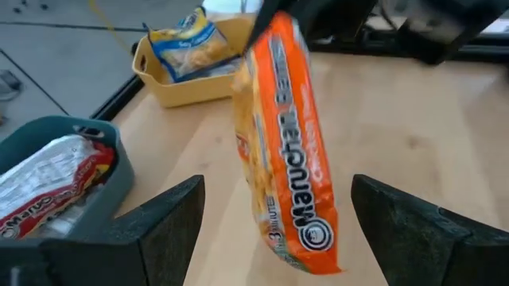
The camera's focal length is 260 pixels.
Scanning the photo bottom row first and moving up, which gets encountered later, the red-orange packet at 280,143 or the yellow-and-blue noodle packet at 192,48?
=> the yellow-and-blue noodle packet
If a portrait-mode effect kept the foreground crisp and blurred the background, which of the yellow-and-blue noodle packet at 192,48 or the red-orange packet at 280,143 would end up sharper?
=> the red-orange packet
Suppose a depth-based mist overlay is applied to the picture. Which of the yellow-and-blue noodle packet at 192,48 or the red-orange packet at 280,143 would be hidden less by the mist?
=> the red-orange packet
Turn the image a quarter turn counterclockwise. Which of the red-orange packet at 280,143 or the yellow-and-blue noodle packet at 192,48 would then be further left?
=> the yellow-and-blue noodle packet
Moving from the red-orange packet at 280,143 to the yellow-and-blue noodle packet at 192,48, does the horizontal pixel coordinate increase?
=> no
